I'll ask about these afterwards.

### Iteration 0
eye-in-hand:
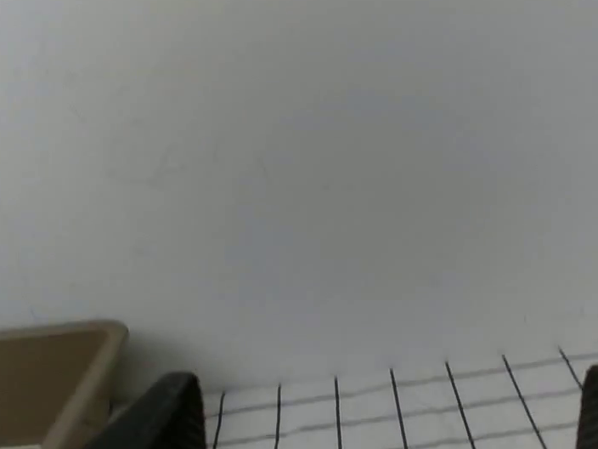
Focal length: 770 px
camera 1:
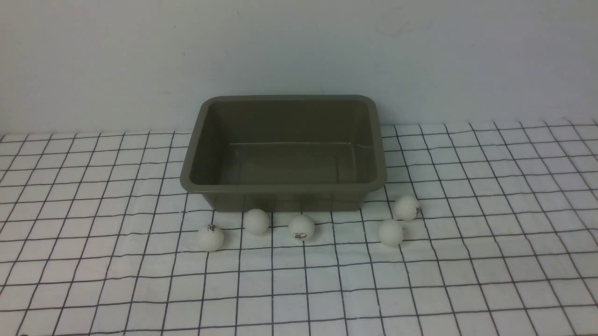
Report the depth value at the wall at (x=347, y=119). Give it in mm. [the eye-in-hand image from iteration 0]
Roughly 577 mm.
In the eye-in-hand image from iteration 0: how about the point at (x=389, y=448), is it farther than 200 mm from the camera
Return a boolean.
true

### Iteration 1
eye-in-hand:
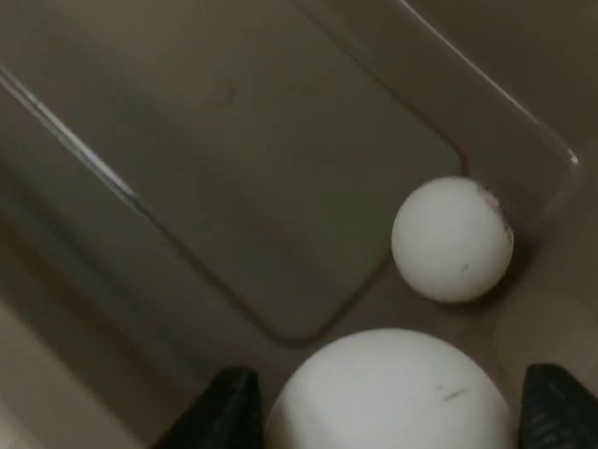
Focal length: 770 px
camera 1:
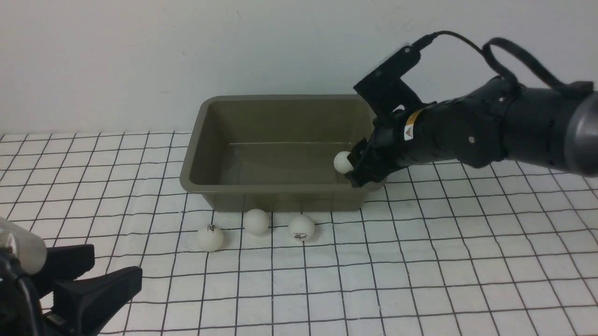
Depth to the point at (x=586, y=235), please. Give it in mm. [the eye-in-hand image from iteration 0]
The depth is 595 mm.
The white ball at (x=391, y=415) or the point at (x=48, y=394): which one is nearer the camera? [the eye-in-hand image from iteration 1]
That would be the white ball at (x=391, y=415).
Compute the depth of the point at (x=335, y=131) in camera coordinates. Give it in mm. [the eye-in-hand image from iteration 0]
581 mm.
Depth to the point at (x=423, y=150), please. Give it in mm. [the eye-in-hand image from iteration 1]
Looks like 283 mm.
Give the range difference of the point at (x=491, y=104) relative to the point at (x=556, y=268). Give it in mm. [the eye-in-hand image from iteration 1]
That's about 58 mm.
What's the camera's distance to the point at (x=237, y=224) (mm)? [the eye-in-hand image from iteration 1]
About 265 mm.
